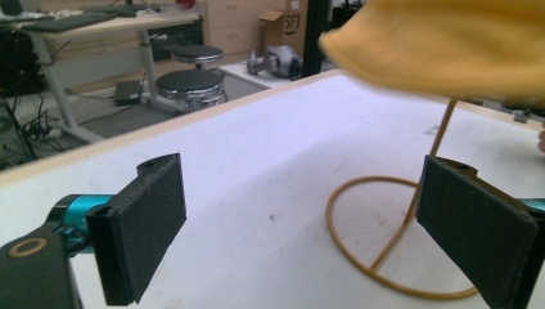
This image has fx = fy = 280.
Distance (point column 165, row 124, point column 336, row 120) (millimetres): 307
point column 40, row 168 camera range (millimetres): 381
point column 67, row 115 distance from viewpoint (millimetres): 1587
